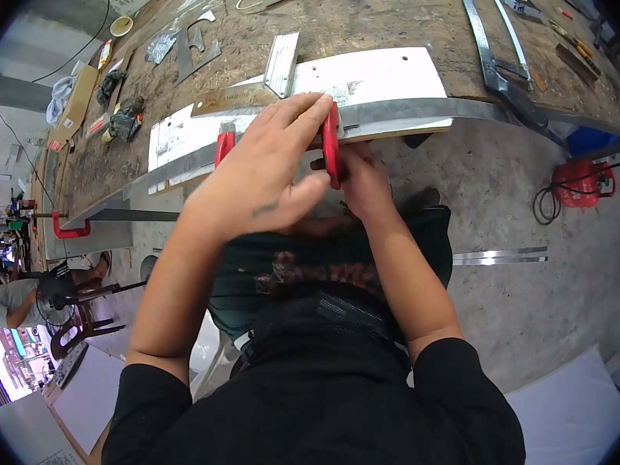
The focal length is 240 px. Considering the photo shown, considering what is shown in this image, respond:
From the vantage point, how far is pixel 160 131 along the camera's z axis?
0.307m

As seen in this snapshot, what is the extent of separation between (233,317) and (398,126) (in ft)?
1.503

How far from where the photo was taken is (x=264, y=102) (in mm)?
255

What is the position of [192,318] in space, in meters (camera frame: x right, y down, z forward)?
(-0.134, 0.098, 0.236)

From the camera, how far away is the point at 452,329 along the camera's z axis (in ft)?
0.924

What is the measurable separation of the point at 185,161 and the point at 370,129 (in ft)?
0.788

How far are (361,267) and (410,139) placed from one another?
796 millimetres

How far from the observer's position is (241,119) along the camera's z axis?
272 millimetres

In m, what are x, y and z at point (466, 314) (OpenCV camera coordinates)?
(0.764, 0.397, 0.930)

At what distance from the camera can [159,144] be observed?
12.04 inches

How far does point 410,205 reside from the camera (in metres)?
0.950

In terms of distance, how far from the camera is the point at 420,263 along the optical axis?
306mm

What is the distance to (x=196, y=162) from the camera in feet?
0.922

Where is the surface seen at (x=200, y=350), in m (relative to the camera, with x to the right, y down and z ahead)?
(-0.432, 0.463, 0.789)

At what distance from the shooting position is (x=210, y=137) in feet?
0.924
